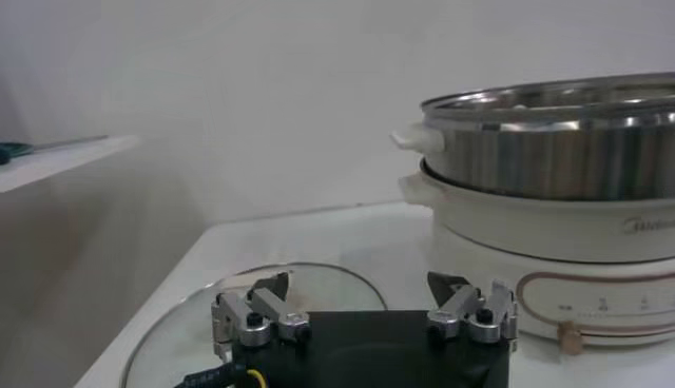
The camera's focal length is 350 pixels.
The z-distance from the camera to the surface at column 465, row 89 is 67.3 centimeters.
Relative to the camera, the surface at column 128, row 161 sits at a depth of 69.0 centimeters.
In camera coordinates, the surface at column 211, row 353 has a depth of 36.6 centimeters.
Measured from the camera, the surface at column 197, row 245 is 64.1 centimeters away.
